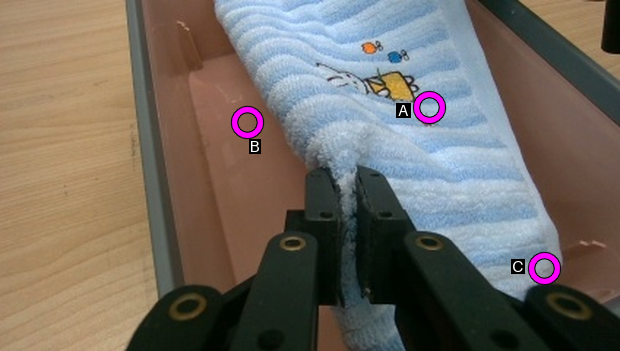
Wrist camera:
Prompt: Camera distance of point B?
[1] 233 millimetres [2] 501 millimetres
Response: 1

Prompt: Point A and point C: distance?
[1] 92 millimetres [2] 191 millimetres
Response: 1

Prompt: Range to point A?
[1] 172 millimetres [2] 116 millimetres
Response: 1

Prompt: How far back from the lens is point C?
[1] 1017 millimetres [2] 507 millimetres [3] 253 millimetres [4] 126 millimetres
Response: 4

